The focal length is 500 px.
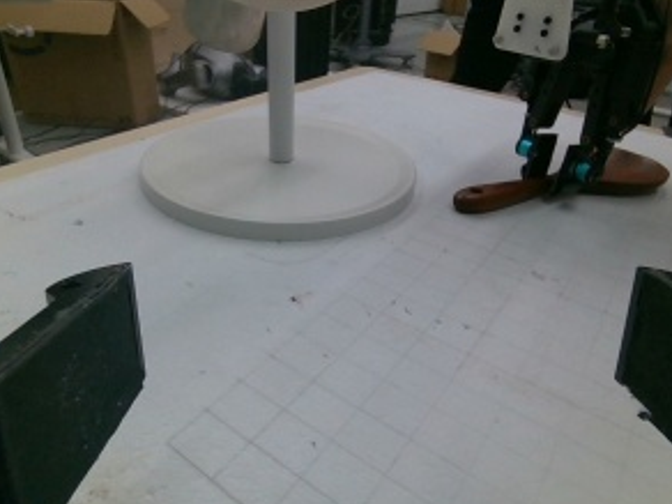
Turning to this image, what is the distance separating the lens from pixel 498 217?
0.357 m

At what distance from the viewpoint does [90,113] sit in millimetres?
2141

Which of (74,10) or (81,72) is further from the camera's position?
(81,72)

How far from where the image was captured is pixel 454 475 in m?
0.182

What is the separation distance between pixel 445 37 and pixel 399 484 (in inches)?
118.72

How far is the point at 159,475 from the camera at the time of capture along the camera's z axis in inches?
6.81

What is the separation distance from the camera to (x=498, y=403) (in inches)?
8.35

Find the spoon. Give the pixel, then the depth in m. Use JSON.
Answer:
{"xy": [498, 194], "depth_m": 0.362}

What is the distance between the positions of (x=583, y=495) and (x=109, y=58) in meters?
2.244

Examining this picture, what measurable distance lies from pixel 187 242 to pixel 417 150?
24.3 cm

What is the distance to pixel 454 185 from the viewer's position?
15.77 inches

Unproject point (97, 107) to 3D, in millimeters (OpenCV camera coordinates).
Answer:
(-1019, -621, 2121)

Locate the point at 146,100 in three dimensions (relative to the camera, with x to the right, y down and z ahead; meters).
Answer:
(-0.846, -0.677, 2.215)

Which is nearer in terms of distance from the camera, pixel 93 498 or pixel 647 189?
pixel 93 498

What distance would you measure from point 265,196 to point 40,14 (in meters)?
2.043

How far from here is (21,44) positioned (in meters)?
1.974

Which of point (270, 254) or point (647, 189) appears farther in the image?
point (647, 189)

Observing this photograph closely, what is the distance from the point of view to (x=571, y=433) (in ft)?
0.659
